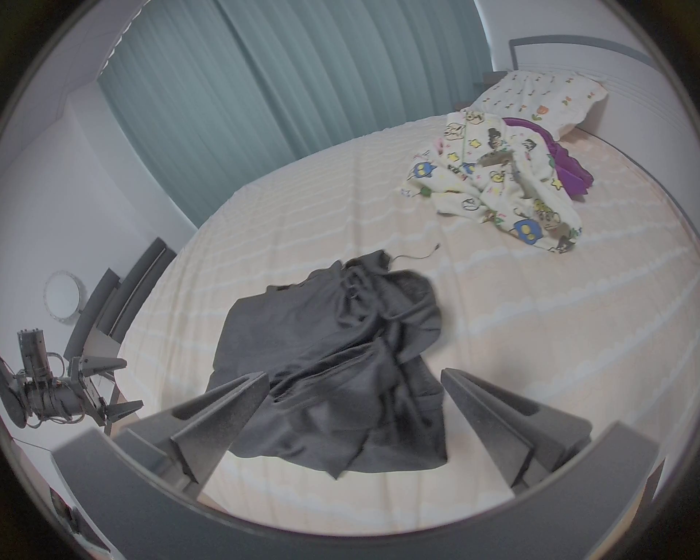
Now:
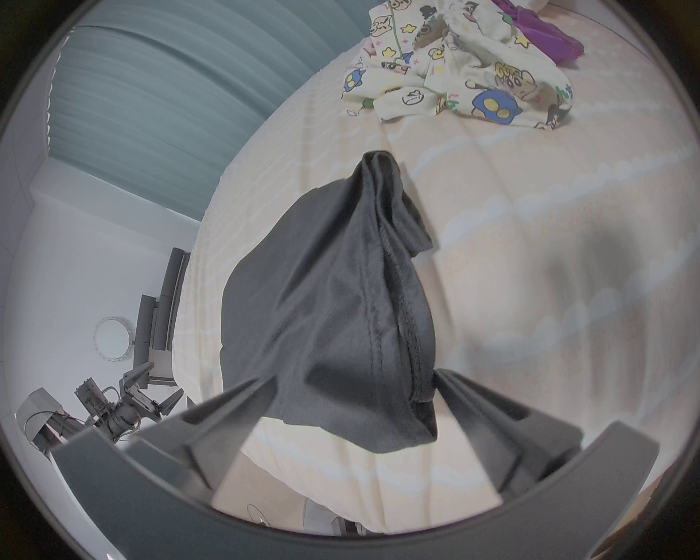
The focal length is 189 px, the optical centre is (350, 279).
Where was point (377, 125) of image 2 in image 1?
[434, 215]
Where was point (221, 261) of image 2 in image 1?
[226, 275]
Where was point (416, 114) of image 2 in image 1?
[467, 217]
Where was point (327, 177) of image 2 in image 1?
[384, 241]
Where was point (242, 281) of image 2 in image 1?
[266, 307]
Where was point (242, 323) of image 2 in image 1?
[260, 352]
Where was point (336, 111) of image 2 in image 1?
[389, 184]
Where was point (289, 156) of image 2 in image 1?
[333, 205]
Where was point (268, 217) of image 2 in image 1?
[304, 253]
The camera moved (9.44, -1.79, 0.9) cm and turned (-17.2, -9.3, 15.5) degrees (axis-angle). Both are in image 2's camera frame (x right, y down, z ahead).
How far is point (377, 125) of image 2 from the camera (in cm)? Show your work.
Match in image 1: (434, 215)
Lens distortion: too large to triangulate
Estimated depth ~ 19.7 cm
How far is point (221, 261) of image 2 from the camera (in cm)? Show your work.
Match in image 1: (226, 275)
Lens distortion: too large to triangulate
Estimated depth ~ 43.7 cm
